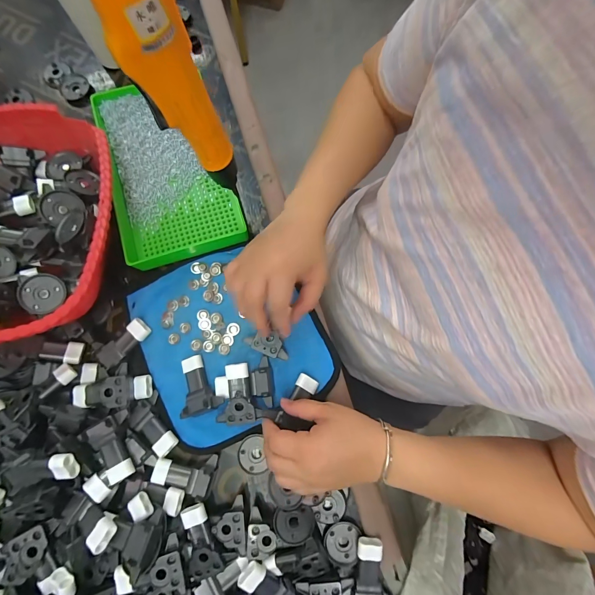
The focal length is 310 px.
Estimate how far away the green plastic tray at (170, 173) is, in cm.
39.8
